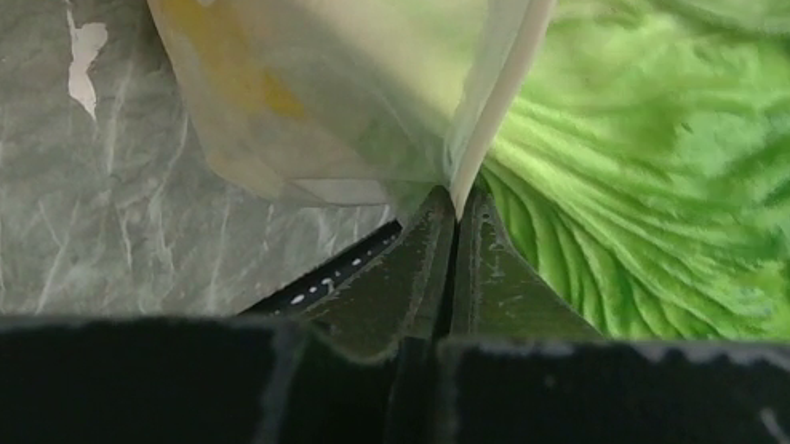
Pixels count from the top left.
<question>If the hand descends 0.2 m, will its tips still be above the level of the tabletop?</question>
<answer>No</answer>
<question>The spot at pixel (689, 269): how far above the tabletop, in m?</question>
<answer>Approximately 0.206 m</answer>
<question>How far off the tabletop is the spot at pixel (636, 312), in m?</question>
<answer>Approximately 0.198 m</answer>
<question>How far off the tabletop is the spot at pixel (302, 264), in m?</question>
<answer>Approximately 0.000 m</answer>
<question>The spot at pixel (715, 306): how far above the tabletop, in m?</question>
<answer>Approximately 0.211 m</answer>
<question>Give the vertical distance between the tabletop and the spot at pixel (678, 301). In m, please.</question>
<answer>Approximately 0.205 m</answer>
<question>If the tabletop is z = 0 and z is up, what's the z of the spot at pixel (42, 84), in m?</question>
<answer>Approximately 0.000 m</answer>
